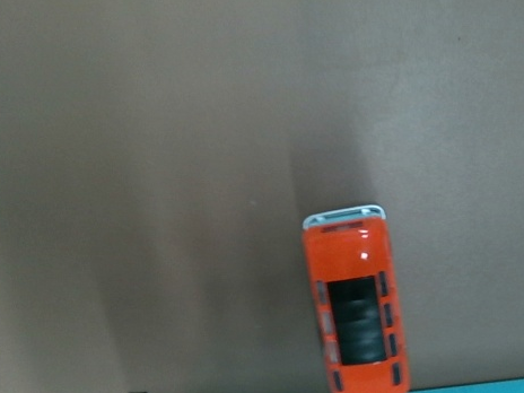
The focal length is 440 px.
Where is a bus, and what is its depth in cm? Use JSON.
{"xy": [358, 323], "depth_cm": 24.6}
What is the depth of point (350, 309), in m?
0.246
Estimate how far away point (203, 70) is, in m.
0.275
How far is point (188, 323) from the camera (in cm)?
31.3
